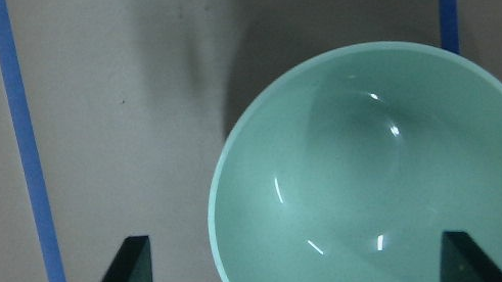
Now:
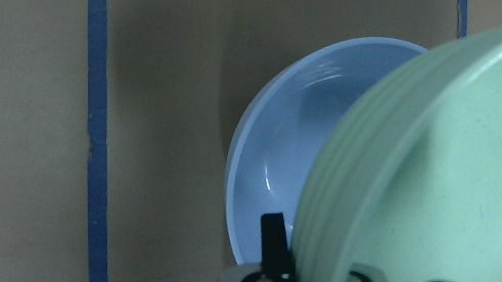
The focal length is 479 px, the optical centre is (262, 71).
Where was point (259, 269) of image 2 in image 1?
on the gripper
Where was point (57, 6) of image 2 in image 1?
out of view
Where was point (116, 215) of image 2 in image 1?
out of view
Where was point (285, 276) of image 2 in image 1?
on the gripper
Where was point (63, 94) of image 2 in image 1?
out of view
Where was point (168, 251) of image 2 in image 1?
out of view
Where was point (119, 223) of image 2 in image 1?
out of view
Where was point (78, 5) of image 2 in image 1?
out of view
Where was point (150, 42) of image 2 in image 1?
out of view
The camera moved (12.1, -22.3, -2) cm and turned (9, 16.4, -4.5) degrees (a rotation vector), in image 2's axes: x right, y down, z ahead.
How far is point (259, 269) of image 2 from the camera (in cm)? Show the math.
Match in image 1: it moves with the camera, so can't triangulate
Estimated depth ≈ 12.1 cm
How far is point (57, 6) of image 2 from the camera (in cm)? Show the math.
Match in image 1: out of view, so can't triangulate
Estimated depth ≈ 26.8 cm
